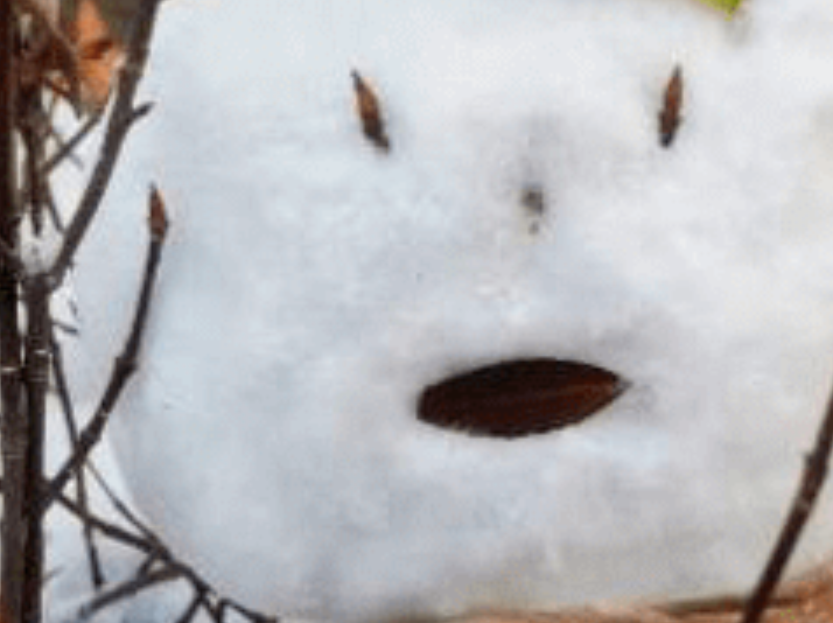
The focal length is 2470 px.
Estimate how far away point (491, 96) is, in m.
0.32
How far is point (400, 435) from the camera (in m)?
0.32
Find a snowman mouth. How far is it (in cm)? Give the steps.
Location: (519, 397)
Edges: (418, 407), (624, 386)
Apparent size = √((624 - 418)² + (407 - 386)²) = 207 px
Physical size ≈ 2.7 cm
Distance = focal length × physical size / apparent size = 2470 × 2.7 / 207 = 32.2 cm
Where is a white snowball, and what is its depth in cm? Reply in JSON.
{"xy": [498, 236], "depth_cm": 31.5}
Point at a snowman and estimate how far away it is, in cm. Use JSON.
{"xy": [586, 498], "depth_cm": 32.2}
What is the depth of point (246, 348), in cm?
32.3
